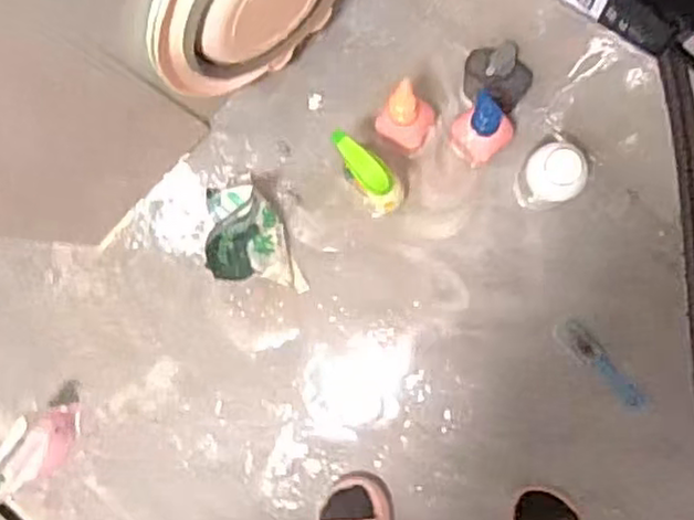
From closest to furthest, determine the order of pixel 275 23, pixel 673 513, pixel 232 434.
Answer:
pixel 275 23 < pixel 673 513 < pixel 232 434

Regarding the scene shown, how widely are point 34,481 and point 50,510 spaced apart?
0.05m

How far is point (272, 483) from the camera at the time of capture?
44.12 inches

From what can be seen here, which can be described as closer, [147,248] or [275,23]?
[275,23]

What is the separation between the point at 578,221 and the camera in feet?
3.52

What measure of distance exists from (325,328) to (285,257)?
0.12 m

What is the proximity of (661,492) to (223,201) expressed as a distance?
2.285ft

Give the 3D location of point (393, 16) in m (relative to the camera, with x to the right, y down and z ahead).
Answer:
(0.067, -0.347, 1.093)

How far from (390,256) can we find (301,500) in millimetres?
377

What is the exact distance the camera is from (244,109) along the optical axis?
1111mm

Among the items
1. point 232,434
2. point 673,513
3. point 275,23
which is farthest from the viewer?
point 232,434

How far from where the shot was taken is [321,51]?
1.12 metres

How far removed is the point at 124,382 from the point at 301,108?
1.580ft

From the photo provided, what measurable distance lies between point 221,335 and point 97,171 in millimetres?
296

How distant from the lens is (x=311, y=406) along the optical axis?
3.650ft

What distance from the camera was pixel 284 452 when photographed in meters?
1.12

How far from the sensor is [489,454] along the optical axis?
108.0 centimetres

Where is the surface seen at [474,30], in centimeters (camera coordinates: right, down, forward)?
(17.9, -32.2, 107.7)

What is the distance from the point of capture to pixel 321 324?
3.654ft

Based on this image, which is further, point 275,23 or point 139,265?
point 139,265

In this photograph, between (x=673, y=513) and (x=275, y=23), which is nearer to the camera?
(x=275, y=23)

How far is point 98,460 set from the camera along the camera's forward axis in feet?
3.75

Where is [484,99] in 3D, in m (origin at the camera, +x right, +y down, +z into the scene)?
(0.171, -0.199, 0.955)
